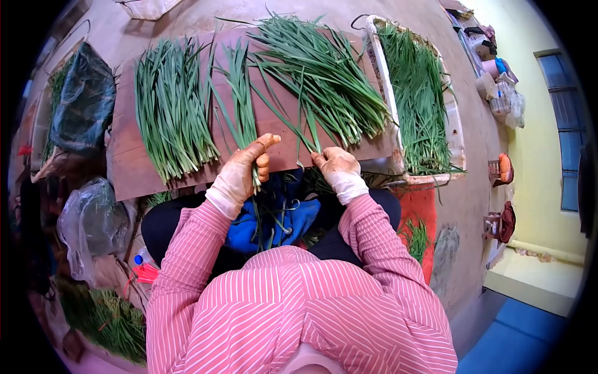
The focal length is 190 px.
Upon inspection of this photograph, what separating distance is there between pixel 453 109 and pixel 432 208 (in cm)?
66.2

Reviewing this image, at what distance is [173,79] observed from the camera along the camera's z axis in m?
0.31

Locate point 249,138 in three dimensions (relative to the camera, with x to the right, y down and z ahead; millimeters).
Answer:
(-96, -94, 335)

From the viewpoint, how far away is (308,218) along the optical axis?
562 millimetres

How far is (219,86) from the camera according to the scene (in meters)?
0.37

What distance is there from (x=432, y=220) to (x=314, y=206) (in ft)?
3.13

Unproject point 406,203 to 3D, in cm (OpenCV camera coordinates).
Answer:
(59.7, 8.0, 96.4)

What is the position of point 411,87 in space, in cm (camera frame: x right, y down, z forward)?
(45.3, -41.8, 60.8)

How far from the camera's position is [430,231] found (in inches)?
40.58

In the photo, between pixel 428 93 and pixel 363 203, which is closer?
pixel 363 203

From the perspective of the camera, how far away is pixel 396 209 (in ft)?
1.32

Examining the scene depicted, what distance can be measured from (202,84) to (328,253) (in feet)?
1.66

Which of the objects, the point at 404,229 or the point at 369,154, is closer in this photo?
the point at 369,154

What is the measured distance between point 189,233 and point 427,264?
1.35 metres

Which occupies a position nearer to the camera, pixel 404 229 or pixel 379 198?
pixel 379 198

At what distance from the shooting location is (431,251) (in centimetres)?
103.3

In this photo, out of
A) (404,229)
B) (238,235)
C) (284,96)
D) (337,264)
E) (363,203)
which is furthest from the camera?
(404,229)

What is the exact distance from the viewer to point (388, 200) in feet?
1.31

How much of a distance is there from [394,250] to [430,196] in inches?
37.96

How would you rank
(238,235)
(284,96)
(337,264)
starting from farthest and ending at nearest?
1. (238,235)
2. (284,96)
3. (337,264)

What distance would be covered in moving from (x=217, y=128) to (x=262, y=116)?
0.10 m

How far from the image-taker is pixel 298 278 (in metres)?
0.23

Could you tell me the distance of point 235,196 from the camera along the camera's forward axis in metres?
0.29
